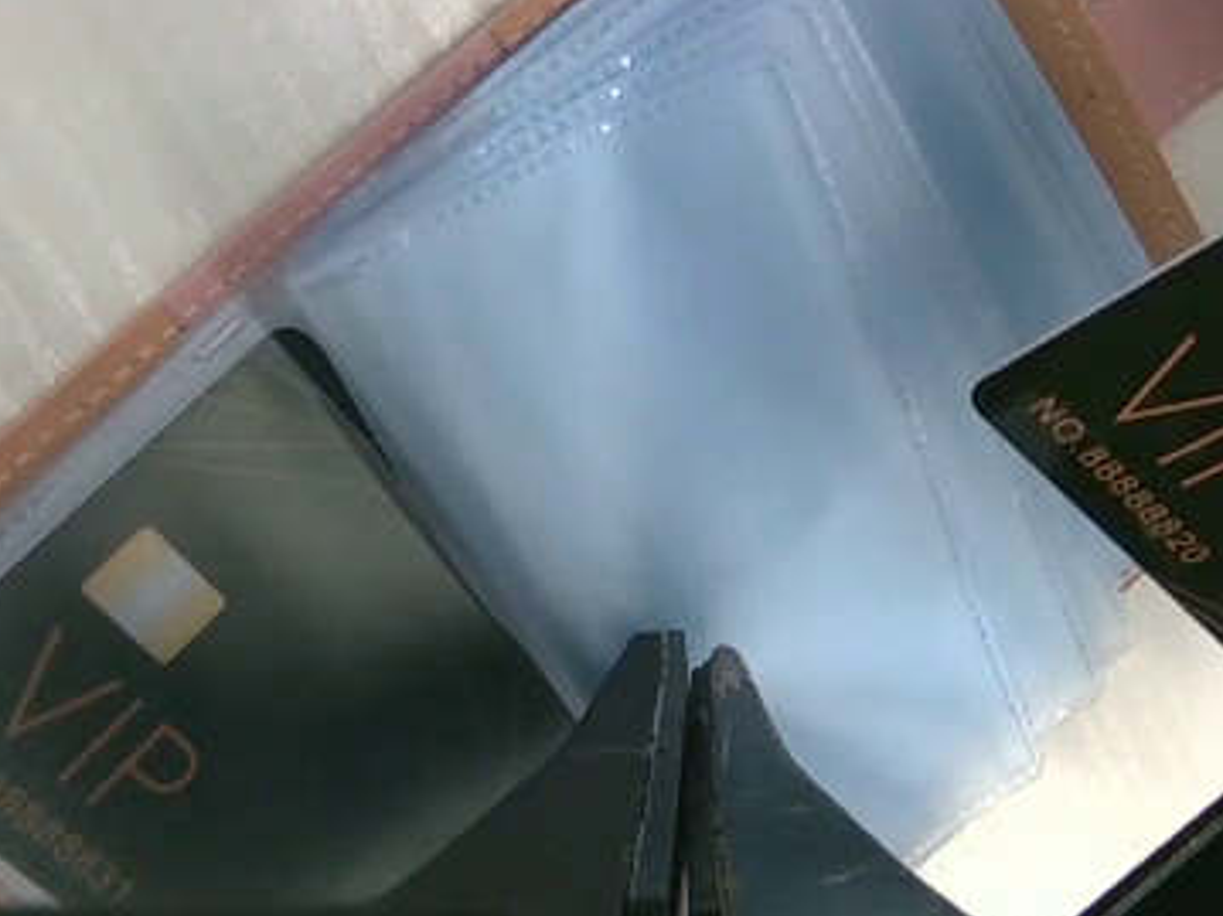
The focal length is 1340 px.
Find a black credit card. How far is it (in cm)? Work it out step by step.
Pixel: (233, 692)
Edge pixels: (30, 880), (420, 534)
Apparent size = sqrt((420 - 30)**2 + (880 - 534)**2) = 521 px
Physical size ~ 4.9 cm
Depth = focal length * physical size / apparent size = 1340 * 4.9 / 521 = 12.6 cm
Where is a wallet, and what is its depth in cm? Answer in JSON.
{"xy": [604, 352], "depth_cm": 13.9}
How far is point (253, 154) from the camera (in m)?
0.129
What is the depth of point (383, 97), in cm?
13.3
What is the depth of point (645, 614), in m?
0.147
